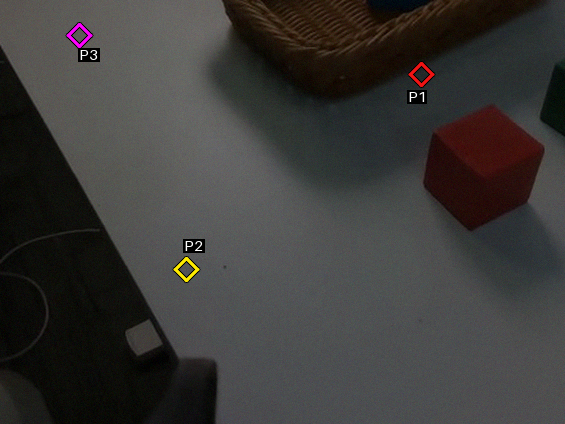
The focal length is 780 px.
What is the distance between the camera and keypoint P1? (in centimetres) Approximately 61 cm
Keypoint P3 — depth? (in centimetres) Approximately 65 cm
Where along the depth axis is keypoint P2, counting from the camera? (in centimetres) Approximately 49 cm
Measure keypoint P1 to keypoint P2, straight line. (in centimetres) Approximately 25 cm
